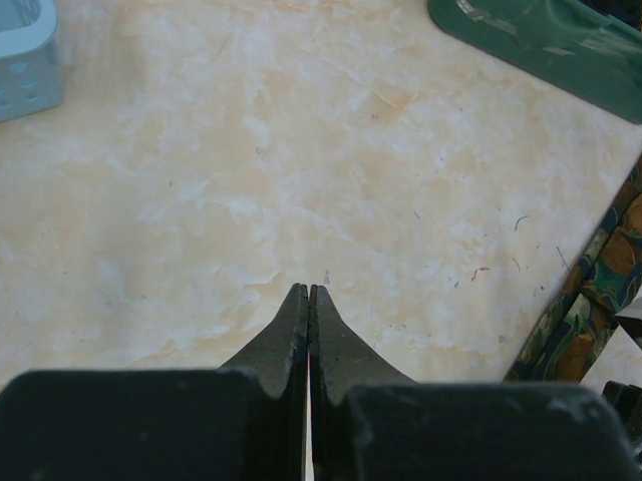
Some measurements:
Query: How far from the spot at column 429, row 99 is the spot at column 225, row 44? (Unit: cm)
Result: about 17.0 cm
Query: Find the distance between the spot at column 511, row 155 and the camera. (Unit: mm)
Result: about 386 mm
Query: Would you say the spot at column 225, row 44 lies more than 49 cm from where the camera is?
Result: no
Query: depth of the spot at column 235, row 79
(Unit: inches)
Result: about 11.8 in
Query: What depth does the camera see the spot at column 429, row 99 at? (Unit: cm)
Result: about 36.2 cm
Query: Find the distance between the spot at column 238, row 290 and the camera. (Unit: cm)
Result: about 27.2 cm
